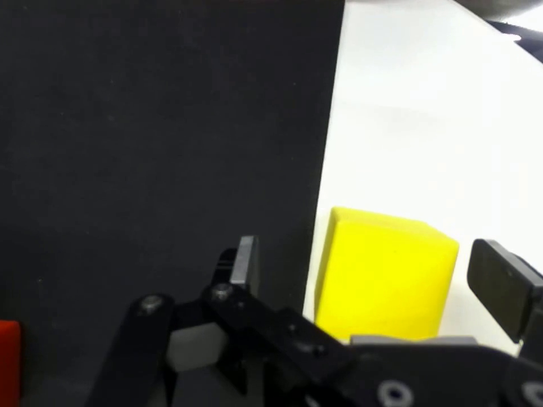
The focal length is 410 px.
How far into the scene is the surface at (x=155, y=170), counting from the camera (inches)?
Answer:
Around 9.1 inches.
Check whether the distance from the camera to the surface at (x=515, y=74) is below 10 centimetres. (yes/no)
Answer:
No.
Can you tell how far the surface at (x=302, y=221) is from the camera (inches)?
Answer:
Looks like 8.9 inches.
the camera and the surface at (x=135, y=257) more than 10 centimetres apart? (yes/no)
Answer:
Yes.
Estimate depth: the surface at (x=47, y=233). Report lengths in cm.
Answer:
I'd estimate 24.2 centimetres.
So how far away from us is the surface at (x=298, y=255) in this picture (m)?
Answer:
Roughly 0.227 metres from the viewpoint.
